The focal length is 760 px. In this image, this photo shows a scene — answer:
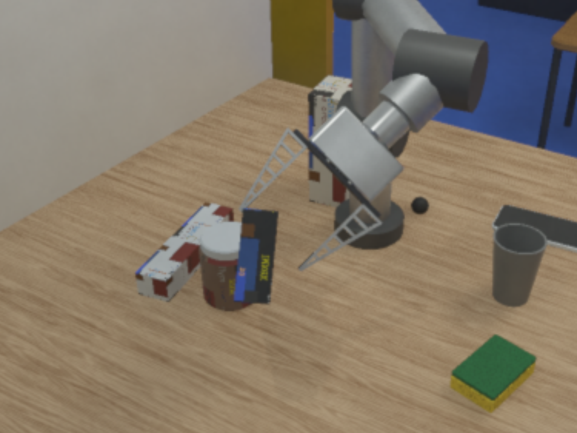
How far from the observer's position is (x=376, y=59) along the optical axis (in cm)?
98.6

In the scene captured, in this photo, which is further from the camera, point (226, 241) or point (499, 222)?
point (499, 222)

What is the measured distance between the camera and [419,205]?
3.919 feet

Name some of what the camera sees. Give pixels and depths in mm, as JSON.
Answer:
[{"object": "box", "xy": [256, 256], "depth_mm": 762}, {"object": "cup", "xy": [513, 265], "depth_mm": 971}, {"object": "phone", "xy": [553, 227], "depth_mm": 1159}]

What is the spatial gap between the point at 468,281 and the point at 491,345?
164 mm

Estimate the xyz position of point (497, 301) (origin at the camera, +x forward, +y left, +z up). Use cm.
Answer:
(102.5, -28.8, -11.6)

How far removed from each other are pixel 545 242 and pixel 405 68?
320 mm

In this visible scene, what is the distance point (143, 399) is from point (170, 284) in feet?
0.599

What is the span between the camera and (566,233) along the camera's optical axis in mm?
1144

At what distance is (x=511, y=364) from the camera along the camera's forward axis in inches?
35.00

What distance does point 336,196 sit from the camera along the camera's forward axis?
122.4cm

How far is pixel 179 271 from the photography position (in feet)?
3.464

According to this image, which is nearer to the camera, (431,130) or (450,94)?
(450,94)

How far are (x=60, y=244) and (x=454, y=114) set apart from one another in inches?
79.96

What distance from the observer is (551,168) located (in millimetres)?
1327

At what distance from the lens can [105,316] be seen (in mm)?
1028

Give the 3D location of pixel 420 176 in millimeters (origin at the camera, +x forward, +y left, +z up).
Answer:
(1314, -232, 70)

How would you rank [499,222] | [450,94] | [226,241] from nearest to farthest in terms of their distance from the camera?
1. [450,94]
2. [226,241]
3. [499,222]
